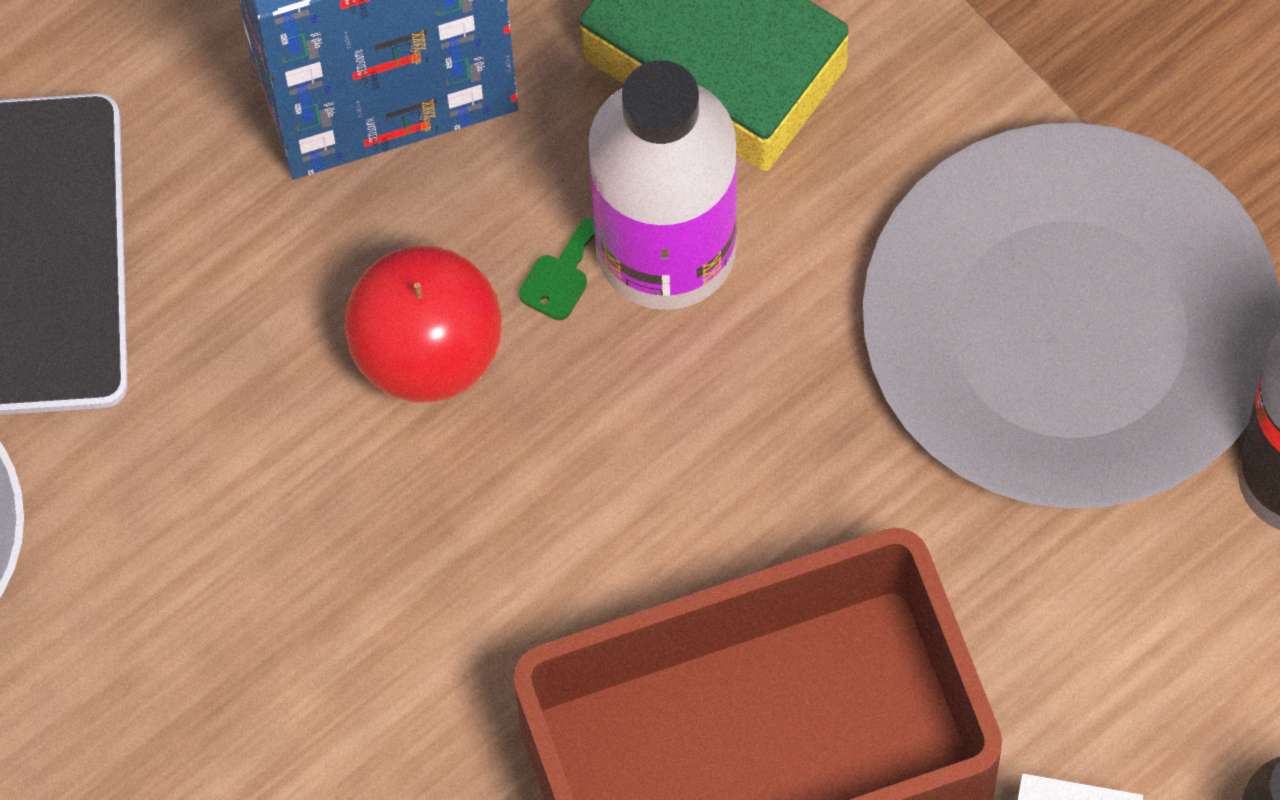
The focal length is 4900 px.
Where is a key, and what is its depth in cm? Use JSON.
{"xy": [559, 277], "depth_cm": 202.9}
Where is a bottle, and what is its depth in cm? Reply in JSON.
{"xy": [664, 188], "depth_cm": 192.7}
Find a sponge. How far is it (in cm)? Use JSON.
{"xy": [729, 57], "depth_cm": 202.7}
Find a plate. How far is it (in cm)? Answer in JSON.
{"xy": [1071, 315], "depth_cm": 201.8}
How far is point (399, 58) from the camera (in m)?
1.981
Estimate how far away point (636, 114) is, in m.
1.900
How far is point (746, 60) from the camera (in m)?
2.027
